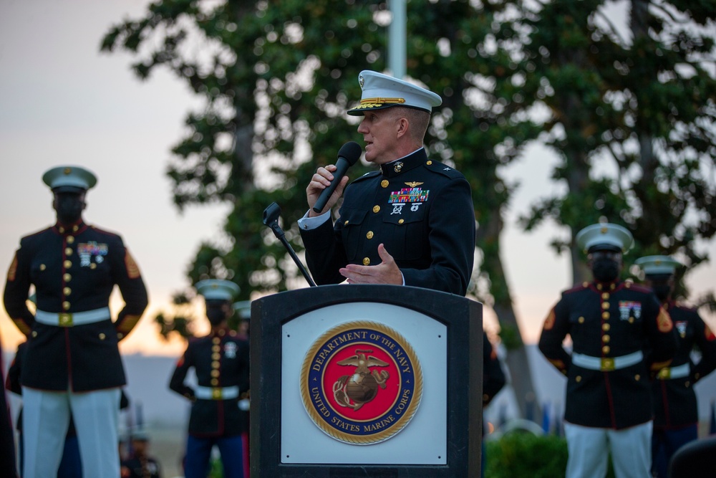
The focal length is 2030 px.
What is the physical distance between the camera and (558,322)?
49.8 ft

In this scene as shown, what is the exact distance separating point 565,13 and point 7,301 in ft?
50.0

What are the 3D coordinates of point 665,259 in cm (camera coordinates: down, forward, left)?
(19, 1873, -284)

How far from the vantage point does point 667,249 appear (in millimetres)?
25953

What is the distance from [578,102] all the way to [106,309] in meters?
15.7

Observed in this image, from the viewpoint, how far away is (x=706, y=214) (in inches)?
1031

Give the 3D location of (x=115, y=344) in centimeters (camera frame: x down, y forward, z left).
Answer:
(65, 1259, 151)

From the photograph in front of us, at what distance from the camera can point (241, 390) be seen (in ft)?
62.9

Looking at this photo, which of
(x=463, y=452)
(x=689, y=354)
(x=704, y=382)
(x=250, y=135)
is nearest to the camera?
(x=463, y=452)

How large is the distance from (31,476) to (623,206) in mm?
15005

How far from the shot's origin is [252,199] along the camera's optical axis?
89.1ft

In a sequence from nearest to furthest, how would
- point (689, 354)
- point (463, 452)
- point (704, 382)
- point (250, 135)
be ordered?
point (463, 452)
point (689, 354)
point (704, 382)
point (250, 135)

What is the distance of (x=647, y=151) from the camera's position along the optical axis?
27828 millimetres

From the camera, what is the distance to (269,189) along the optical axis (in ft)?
90.9

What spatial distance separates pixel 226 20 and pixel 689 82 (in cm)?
781

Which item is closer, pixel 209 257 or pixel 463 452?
pixel 463 452

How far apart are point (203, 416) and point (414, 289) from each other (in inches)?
523

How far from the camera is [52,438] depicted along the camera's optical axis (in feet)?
38.7

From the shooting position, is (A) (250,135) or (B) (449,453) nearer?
(B) (449,453)

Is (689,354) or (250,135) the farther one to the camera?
(250,135)

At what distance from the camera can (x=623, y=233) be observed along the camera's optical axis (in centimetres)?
1487

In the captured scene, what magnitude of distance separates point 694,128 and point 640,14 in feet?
7.22

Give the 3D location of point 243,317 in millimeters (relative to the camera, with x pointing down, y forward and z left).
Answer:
(929, 24125, 1368)
